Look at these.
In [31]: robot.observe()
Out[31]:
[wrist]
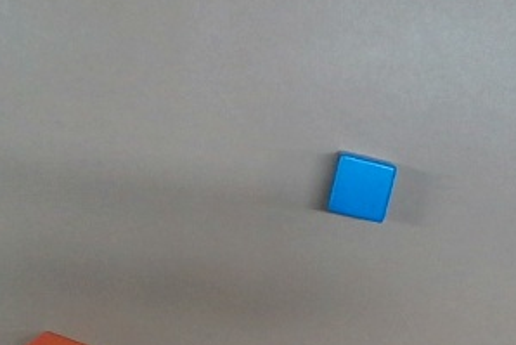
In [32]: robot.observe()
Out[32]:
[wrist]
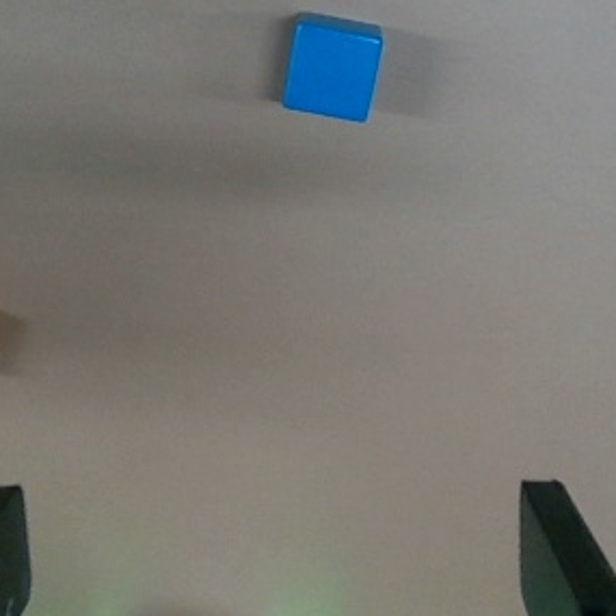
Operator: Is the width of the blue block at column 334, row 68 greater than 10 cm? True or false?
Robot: false
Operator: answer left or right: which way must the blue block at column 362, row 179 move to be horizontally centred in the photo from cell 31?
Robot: left
